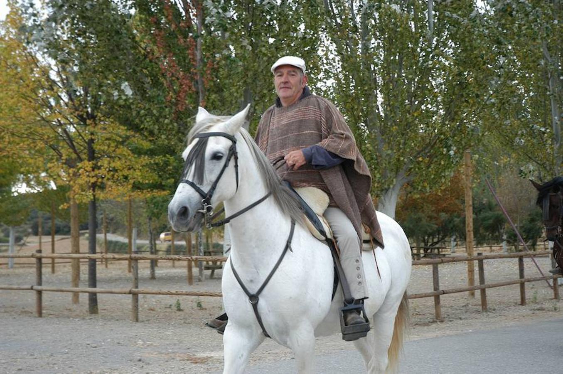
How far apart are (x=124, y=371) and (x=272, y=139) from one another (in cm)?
428

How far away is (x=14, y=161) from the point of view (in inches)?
693

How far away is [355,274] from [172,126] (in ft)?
27.5

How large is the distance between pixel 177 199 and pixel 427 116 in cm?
1118

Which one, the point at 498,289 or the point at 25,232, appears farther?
the point at 25,232

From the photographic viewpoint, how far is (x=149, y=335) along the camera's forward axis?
10703 mm

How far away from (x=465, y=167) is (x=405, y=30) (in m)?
3.33

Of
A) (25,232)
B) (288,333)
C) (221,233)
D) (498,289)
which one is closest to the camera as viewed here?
(288,333)

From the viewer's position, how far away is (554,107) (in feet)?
58.9

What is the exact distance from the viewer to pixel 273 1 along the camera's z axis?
462 inches

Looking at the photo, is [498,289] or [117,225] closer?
[498,289]

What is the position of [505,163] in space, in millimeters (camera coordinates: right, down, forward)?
(13021, -1341, 38219)

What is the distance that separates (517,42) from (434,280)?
7.82m

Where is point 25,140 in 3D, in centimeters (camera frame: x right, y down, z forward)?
(-573, -105, 1475)

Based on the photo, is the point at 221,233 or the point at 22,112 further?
the point at 221,233

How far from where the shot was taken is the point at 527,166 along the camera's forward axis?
1802 centimetres

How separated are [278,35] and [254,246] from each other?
872 centimetres

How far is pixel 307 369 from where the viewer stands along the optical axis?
154 inches

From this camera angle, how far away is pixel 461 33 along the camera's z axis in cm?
1389

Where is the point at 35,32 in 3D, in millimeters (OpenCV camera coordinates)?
(-4585, -2882, 12273)

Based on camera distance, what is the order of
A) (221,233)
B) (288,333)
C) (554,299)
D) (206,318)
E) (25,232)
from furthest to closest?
1. (25,232)
2. (221,233)
3. (554,299)
4. (206,318)
5. (288,333)

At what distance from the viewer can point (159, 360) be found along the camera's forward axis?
8.47 m

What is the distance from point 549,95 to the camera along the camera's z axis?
17.5m
